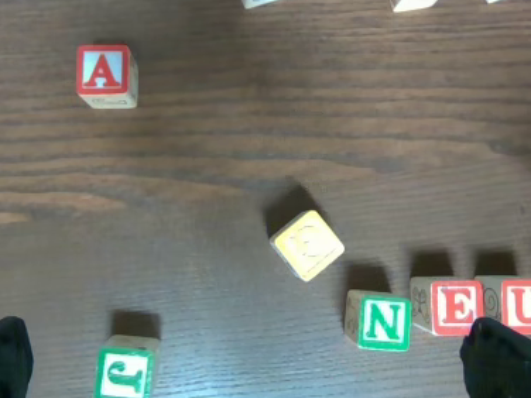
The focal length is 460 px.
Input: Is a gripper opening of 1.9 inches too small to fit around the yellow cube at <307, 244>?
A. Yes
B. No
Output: B
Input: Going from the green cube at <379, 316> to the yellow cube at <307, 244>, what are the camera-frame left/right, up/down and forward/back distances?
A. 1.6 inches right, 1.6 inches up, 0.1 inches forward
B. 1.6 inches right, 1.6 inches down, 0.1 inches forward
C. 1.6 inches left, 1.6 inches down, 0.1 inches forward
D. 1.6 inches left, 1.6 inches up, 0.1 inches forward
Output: D
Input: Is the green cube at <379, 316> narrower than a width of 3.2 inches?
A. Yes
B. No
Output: A
